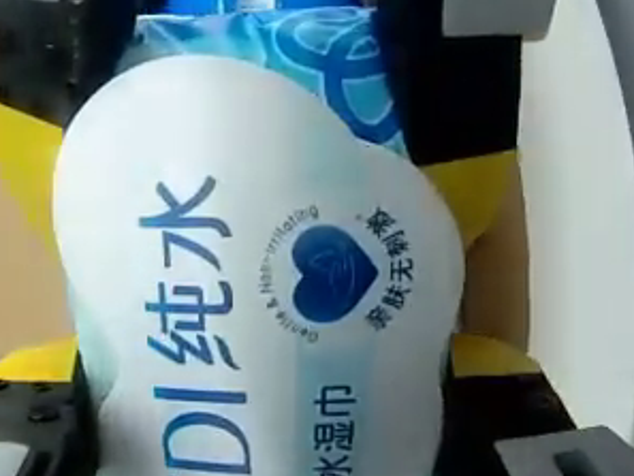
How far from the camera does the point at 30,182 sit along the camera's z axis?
0.079 metres

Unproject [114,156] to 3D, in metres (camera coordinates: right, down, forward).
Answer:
(-0.035, -0.013, 0.073)

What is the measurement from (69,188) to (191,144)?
0.085ft

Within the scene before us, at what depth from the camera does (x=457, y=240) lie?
0.082 meters

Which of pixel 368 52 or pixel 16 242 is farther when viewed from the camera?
pixel 16 242

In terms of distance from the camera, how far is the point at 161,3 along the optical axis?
187 millimetres

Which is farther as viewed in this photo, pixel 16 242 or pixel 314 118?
pixel 16 242

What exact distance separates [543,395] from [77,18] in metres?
0.113

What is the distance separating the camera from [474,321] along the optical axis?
19.0 cm

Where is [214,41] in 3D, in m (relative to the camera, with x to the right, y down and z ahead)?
(-0.020, -0.039, 0.083)

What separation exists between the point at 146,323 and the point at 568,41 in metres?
0.307

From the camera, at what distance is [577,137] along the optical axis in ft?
0.825

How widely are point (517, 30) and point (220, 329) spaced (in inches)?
2.77

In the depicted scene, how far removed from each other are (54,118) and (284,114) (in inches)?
1.68

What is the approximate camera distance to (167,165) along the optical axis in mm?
72

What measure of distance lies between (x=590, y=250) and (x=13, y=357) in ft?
0.952

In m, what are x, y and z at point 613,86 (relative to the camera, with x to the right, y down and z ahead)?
(0.213, -0.091, 0.255)

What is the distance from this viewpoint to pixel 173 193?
0.239ft

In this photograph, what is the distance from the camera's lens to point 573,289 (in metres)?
0.247

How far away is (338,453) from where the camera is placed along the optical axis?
0.256 ft

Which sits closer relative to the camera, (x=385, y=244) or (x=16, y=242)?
(x=385, y=244)
